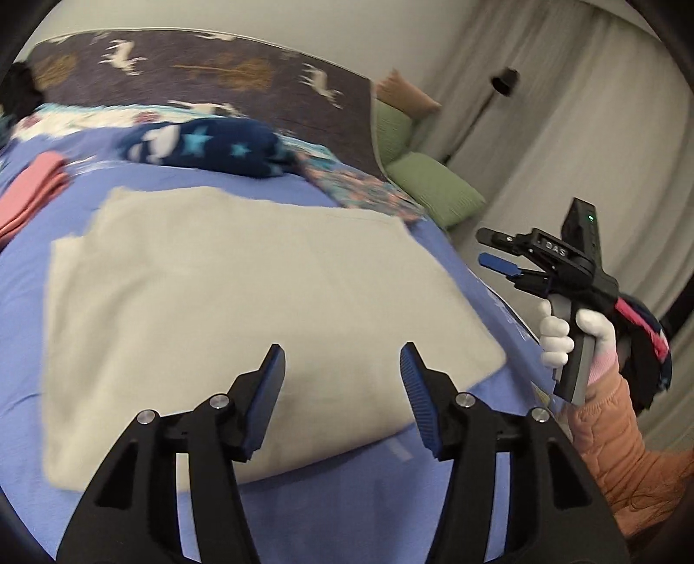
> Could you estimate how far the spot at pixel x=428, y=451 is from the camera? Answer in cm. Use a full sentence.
The depth of the spot at pixel x=428, y=451 is 16.3 cm.
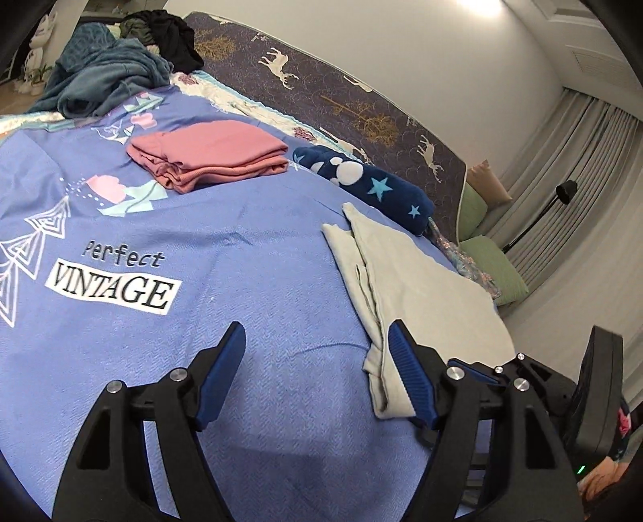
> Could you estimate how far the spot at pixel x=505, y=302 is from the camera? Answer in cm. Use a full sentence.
The depth of the spot at pixel x=505, y=302 is 107.0 cm.
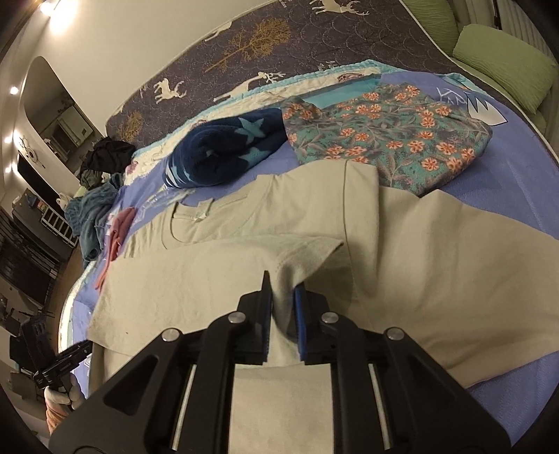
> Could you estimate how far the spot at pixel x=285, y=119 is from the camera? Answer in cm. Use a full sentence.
The depth of the spot at pixel x=285, y=119 is 30.2 cm.
